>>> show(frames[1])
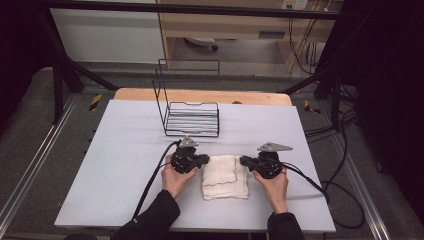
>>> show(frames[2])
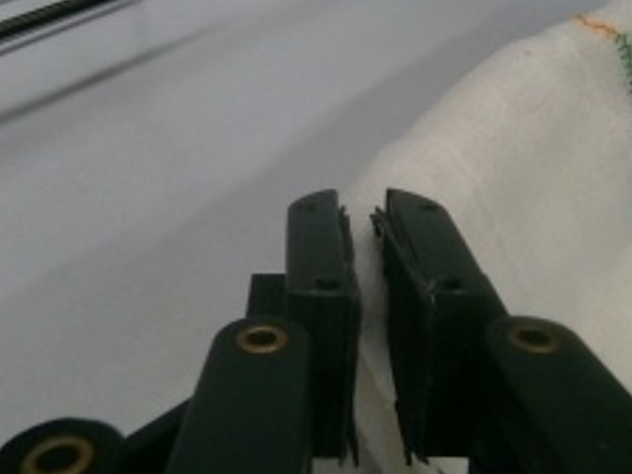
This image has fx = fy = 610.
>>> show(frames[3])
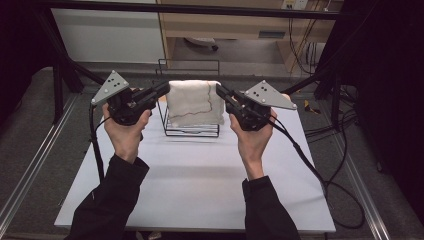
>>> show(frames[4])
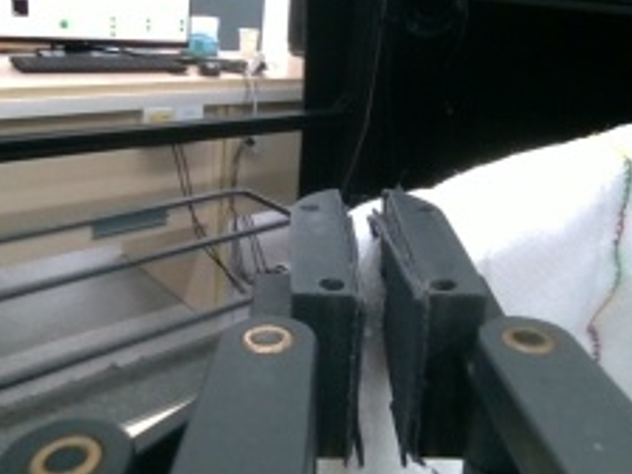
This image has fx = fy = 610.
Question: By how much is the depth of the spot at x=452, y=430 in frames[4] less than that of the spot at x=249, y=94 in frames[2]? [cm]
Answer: 9

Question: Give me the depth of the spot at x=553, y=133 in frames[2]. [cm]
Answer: 12

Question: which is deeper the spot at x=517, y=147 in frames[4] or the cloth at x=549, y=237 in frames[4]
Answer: spot at x=517, y=147 in frames[4]

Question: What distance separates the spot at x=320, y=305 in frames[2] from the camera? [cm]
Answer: 8

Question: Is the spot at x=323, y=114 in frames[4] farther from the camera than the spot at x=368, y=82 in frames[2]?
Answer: Yes

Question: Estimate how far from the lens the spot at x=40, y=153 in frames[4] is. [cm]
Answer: 102

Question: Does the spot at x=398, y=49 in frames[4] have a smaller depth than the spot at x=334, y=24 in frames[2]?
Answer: No

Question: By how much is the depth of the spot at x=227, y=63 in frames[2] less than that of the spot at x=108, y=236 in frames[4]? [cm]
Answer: 138

